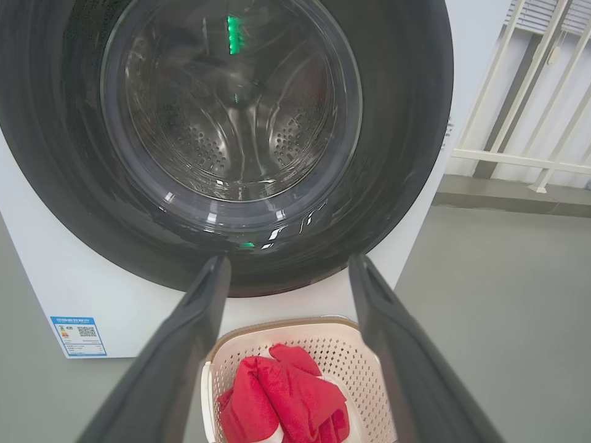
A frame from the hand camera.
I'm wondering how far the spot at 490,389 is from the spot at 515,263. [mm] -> 612
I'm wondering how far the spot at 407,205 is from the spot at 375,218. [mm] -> 44
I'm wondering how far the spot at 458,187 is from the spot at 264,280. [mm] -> 1368
